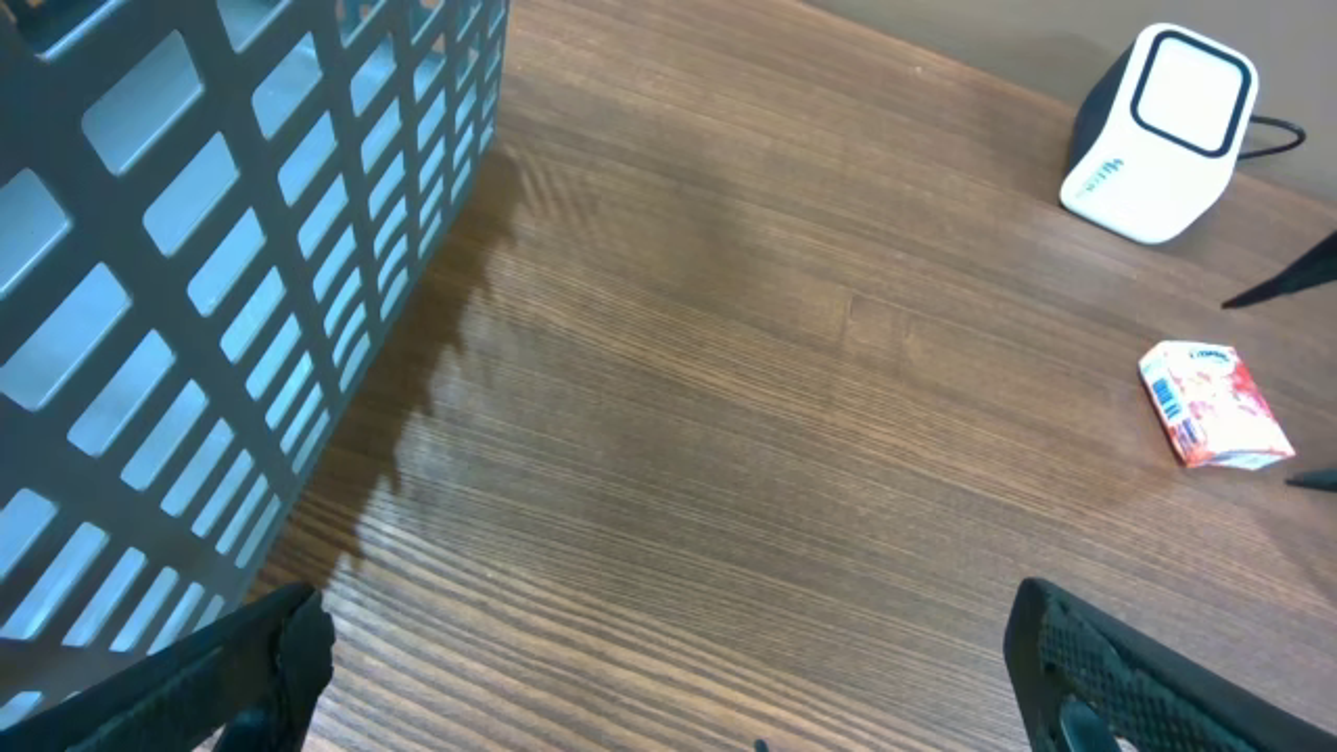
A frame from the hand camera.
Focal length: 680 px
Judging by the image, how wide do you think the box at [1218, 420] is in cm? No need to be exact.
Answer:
6
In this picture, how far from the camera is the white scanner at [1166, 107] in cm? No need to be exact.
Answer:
45
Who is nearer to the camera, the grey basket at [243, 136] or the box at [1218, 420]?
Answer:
grey basket
